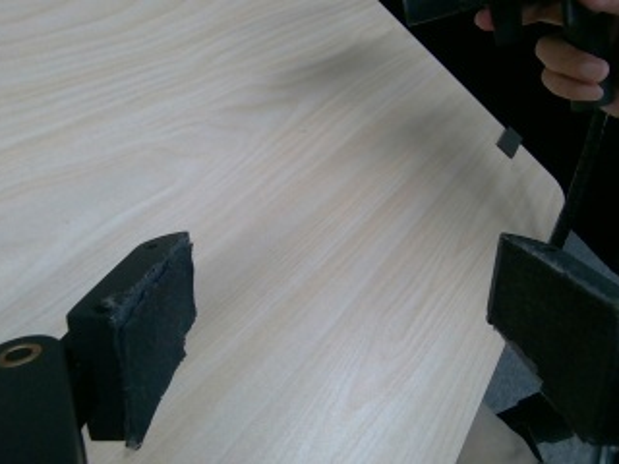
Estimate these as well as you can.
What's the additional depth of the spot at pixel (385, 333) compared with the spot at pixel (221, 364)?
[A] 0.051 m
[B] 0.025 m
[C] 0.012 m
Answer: [A]
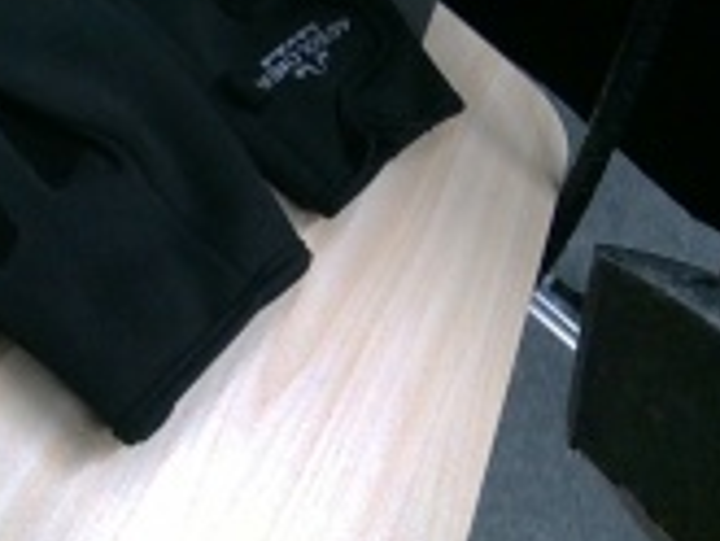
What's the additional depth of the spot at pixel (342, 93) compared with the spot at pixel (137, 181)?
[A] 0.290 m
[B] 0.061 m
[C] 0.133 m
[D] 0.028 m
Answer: [B]
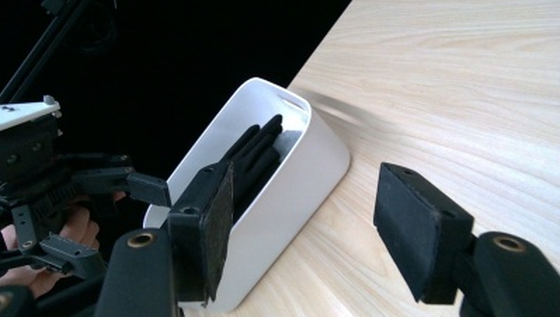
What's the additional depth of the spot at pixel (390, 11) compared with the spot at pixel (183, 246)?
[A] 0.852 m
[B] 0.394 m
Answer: [B]
